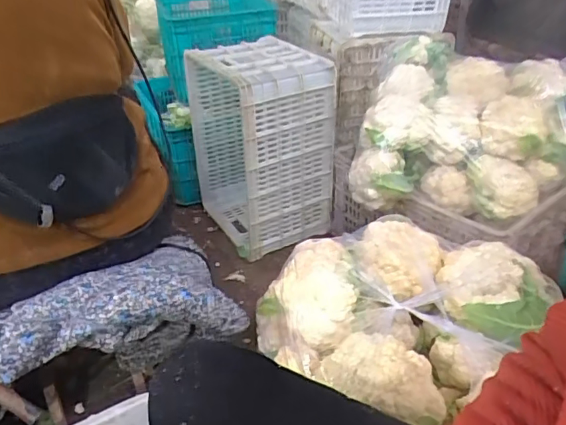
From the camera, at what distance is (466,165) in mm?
1149

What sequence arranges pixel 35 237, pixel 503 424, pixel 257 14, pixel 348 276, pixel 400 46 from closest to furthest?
pixel 503 424 → pixel 35 237 → pixel 348 276 → pixel 400 46 → pixel 257 14

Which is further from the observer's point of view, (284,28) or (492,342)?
(284,28)

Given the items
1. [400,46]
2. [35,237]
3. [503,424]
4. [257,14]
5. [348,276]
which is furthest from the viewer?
[257,14]

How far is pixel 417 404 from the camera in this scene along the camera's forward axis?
0.624 m

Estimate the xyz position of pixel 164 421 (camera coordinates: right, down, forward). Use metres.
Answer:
(-0.101, 0.177, 0.426)

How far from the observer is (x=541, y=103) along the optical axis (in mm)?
1150

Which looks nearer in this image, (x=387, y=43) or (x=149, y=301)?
(x=149, y=301)

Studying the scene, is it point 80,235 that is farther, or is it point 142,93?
point 142,93

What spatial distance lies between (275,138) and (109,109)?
53.3cm

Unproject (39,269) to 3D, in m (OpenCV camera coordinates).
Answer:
(-0.345, 0.081, 0.702)

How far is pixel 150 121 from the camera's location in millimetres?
1662

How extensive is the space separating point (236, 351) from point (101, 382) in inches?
27.34

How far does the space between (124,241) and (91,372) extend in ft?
1.338

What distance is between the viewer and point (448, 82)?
4.060 ft

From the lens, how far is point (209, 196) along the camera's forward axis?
164.0cm

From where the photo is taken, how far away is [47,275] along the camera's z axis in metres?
0.713

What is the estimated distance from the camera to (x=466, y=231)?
107.7 centimetres

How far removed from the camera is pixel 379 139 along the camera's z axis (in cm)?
110.2

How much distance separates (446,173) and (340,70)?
41.3 cm

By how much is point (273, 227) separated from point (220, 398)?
3.111 feet

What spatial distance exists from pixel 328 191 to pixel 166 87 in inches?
39.17

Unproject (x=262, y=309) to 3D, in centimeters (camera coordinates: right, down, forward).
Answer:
(-3.7, 17.1, 88.8)
